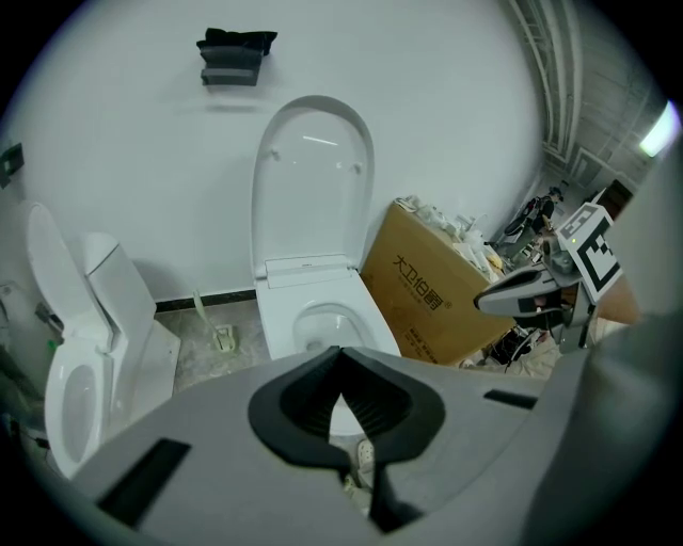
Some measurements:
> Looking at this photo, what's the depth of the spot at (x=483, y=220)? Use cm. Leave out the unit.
105.9
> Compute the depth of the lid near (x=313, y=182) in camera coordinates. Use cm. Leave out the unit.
43.6
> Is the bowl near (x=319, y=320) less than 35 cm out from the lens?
No.
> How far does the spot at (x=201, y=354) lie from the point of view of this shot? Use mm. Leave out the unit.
597
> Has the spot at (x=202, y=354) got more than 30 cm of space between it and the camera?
Yes.
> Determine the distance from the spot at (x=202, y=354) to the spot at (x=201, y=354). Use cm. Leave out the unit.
0.6
